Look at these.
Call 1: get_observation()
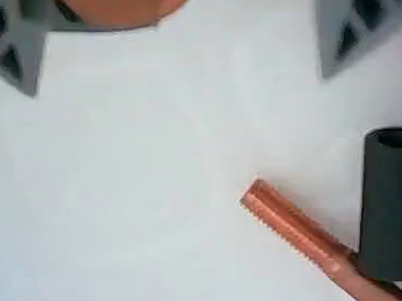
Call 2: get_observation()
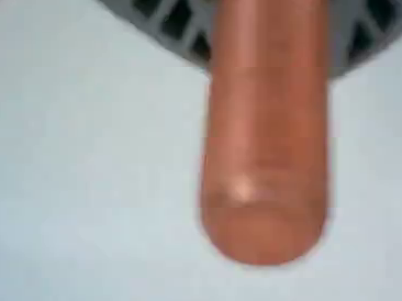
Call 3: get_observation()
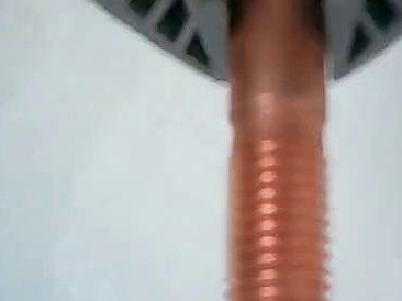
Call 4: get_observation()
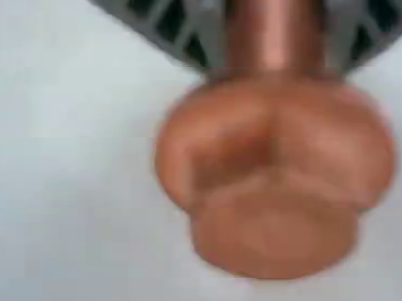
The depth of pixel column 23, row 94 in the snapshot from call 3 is 0.158 metres.
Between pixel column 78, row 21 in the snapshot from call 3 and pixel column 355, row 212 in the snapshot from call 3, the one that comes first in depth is pixel column 78, row 21 in the snapshot from call 3.
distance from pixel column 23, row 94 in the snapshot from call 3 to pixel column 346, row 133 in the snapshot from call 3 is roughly 0.112 metres
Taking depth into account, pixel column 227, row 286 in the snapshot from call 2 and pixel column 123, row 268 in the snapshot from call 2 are 0.047 metres apart.
